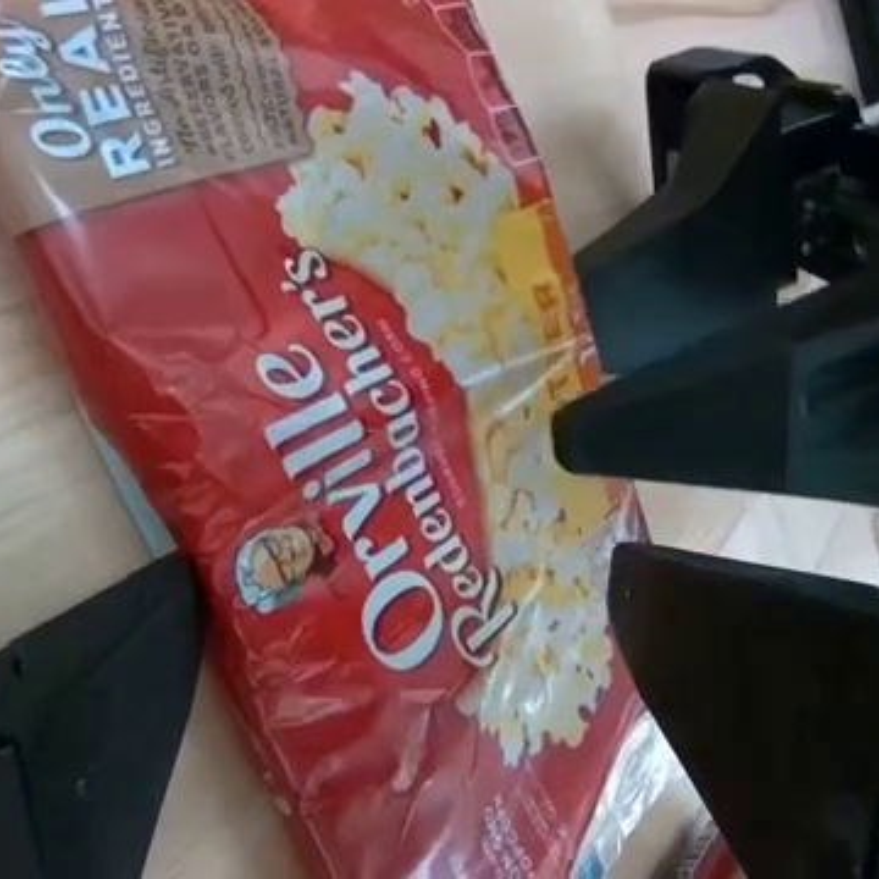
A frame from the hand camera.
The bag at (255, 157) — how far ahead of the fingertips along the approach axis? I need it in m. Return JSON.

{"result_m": 0.025}

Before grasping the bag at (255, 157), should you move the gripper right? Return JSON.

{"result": false}

